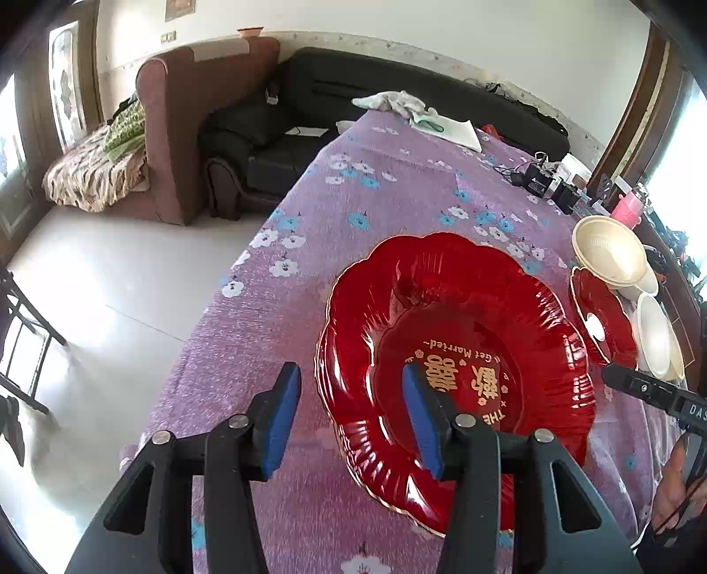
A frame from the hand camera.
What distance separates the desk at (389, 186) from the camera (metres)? Roughly 0.305 metres.
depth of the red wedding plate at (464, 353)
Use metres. It's about 0.189 metres away.
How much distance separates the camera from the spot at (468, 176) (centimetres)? Looks like 39.4 centimetres.
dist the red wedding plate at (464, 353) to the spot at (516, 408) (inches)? roughly 2.5 inches
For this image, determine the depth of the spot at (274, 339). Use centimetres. Close to 16.5 centimetres.
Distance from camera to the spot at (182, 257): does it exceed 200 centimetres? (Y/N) N.
